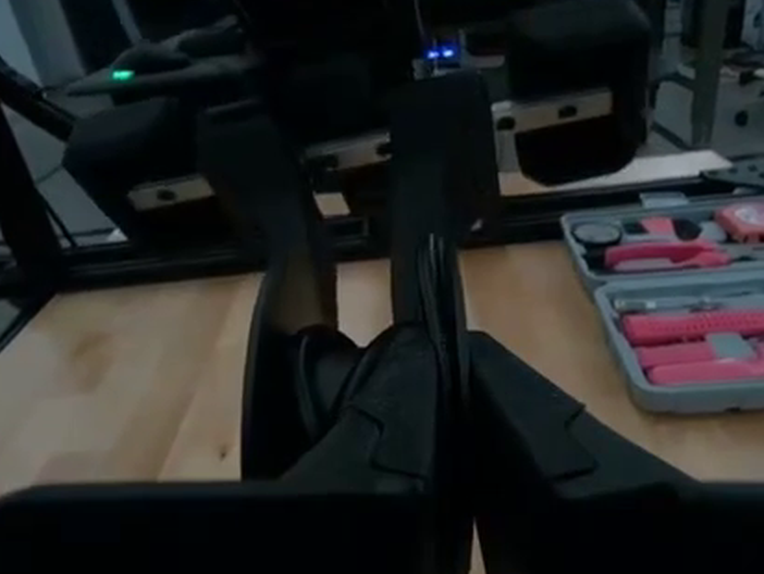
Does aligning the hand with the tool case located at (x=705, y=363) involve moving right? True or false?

True.

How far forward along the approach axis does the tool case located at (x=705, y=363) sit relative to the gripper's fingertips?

9.1 in.

